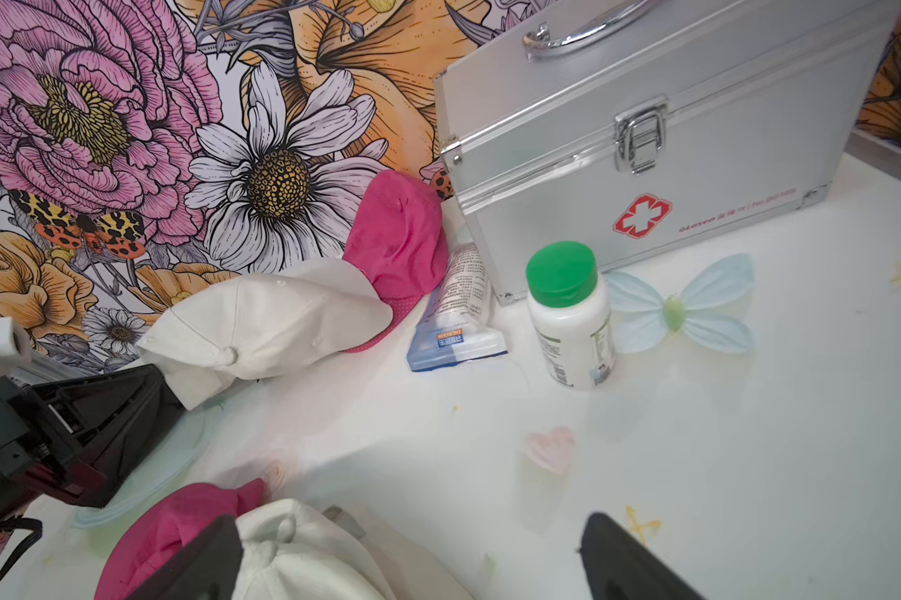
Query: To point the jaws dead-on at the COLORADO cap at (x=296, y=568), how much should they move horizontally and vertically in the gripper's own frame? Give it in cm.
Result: 6.4 cm left and 11.2 cm down
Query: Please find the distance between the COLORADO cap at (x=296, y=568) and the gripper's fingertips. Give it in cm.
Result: approximately 14.0 cm
